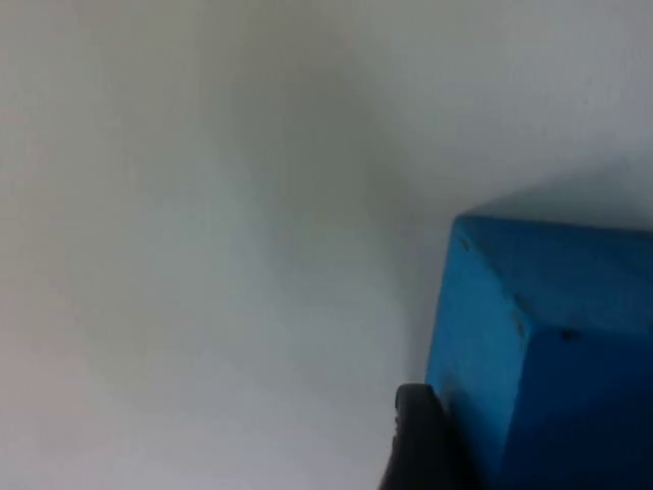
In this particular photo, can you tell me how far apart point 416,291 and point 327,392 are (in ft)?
0.101

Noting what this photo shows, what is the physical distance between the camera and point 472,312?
4.17 inches

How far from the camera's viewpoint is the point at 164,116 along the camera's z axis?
0.122 meters

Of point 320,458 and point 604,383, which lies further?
point 320,458

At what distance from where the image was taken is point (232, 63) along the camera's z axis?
11.9cm

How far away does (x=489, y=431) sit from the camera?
3.65 inches

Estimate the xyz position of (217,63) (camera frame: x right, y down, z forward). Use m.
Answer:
(-0.021, -0.036, 0.119)

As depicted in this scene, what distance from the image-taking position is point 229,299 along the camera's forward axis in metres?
0.133

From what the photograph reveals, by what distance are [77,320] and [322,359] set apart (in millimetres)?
53

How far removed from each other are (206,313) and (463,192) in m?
0.059

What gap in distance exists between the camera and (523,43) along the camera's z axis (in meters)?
0.117

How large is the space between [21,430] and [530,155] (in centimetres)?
12.6

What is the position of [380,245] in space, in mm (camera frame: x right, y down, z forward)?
(10, -2, 129)

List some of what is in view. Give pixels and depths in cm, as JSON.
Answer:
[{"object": "blue cube", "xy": [551, 347], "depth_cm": 8.2}]

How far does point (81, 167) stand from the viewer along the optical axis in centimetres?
12.5

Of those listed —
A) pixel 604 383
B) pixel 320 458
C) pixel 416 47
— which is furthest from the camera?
pixel 320 458

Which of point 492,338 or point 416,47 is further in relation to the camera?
point 416,47

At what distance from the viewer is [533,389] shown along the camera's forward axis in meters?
0.084
